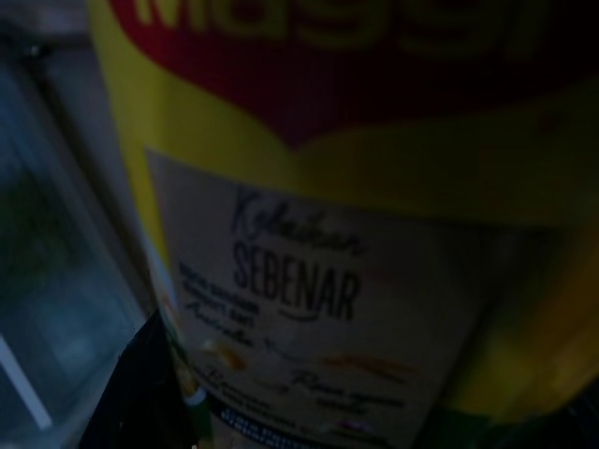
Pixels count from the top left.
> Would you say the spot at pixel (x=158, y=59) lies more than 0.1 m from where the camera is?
No.
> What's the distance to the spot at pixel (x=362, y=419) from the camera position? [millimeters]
62 mm.
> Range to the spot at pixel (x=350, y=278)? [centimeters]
5.4 cm.
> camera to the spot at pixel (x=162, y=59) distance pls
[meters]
0.050 m.
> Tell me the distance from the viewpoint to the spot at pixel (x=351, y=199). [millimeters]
50 mm.
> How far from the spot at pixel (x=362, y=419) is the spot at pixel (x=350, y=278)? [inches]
1.0 in.
